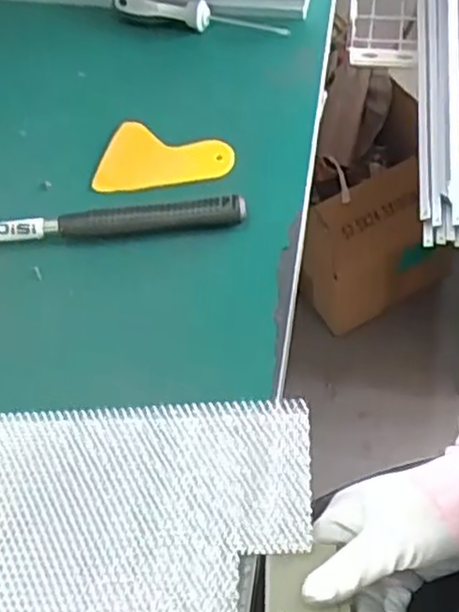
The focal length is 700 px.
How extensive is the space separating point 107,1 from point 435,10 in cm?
46.2

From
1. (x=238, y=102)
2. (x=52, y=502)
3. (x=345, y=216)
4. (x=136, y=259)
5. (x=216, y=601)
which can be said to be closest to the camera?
(x=216, y=601)

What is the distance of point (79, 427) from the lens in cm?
43.2

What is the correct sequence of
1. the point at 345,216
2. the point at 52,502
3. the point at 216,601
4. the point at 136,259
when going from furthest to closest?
the point at 345,216 > the point at 136,259 > the point at 52,502 > the point at 216,601

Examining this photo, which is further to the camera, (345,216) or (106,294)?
(345,216)

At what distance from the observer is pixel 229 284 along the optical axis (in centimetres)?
53.5

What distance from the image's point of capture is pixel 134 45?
643 mm

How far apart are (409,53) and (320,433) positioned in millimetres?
605

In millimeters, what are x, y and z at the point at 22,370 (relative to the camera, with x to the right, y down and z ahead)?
(-158, 51, 549)

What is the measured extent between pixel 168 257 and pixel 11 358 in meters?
0.144

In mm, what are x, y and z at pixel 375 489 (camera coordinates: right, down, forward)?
(87, 109, 404)

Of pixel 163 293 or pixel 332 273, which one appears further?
pixel 332 273

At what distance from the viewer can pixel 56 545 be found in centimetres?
40.0

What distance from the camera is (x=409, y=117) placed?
1.345 meters

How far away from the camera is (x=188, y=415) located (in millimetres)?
425

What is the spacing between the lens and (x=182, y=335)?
21.67 inches

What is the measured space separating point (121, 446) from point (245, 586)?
11.2cm

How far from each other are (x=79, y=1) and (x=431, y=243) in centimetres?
40.1

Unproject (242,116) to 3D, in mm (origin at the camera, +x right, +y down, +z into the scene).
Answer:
(12, -159, 627)

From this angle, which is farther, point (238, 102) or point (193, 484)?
point (238, 102)

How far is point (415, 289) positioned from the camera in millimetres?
1302

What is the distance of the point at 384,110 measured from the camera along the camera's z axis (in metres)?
1.255

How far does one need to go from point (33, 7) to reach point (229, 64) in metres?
0.198
